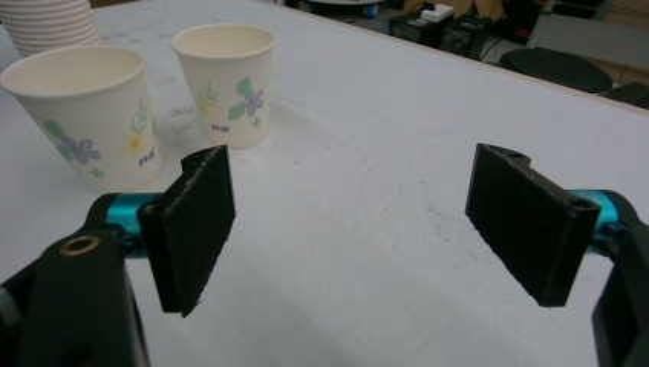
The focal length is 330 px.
the depth at point (167,220)?
Answer:
72 millimeters
Which one's further back, point (432,35) or point (181,135)?
Answer:
Point (432,35)
How far is point (609,349) from where the picture was taken?
Answer:
64 millimeters
What distance separates point (547,118) from the camera?
Answer:
337 millimeters
Does the camera see point (329,126) from a shorter distance than point (384,292)? (Y/N)
Answer:
N
What's the as-the-crow-flies distance from point (329,126) to point (609,349)?
Answer:
263 millimeters
How distant is point (181,135) from point (432,35)?
Answer:
1606 millimeters
